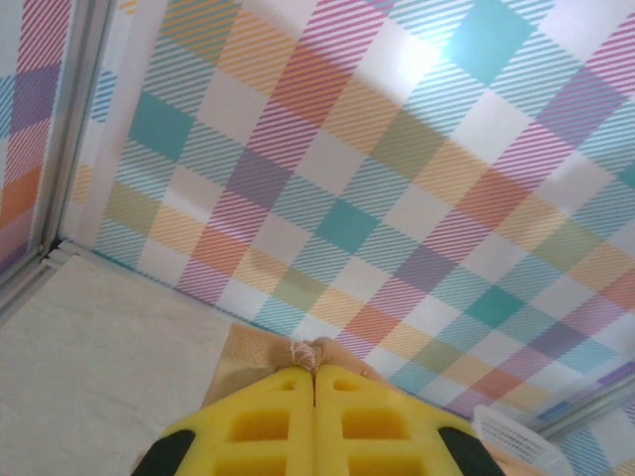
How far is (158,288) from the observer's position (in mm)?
757

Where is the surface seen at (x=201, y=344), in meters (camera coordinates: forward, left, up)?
(0.716, 0.202, -0.194)

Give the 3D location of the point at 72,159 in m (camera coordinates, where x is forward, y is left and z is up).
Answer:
(0.649, 0.401, 0.135)

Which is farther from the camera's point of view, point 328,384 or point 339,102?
point 339,102

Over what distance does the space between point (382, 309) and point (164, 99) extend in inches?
21.89

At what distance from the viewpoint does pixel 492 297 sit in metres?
0.762

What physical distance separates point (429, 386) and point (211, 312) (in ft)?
1.764

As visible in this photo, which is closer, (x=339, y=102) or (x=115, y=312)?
(x=339, y=102)

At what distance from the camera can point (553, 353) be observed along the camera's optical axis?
834 millimetres

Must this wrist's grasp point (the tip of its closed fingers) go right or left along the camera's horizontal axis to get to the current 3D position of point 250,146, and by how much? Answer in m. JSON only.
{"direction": "left", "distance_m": 0.100}

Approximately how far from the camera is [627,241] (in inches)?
26.48

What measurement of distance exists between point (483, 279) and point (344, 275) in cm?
26.4

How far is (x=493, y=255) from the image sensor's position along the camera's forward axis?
0.708 m

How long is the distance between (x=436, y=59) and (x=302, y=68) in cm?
18.8

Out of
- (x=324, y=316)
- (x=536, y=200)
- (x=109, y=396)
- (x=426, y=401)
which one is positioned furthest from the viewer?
(x=426, y=401)

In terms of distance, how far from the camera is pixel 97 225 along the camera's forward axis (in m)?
0.734

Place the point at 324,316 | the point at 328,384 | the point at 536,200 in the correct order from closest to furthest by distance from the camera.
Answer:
the point at 328,384 → the point at 536,200 → the point at 324,316

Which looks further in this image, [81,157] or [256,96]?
[81,157]

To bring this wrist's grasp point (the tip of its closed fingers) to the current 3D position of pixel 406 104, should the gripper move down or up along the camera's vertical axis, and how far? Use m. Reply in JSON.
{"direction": "up", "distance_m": 0.235}

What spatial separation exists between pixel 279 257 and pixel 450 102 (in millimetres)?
396

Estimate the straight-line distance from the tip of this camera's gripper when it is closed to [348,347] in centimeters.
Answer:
80.3

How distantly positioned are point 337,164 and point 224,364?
557 mm

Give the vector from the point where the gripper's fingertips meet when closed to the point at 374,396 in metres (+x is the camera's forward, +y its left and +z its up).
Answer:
(-0.020, -0.011, 0.006)

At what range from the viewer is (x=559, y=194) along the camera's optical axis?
635 mm

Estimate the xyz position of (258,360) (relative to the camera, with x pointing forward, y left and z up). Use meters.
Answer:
(0.099, 0.014, -0.031)

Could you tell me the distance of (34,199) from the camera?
649mm

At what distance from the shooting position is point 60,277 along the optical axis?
66.6 cm
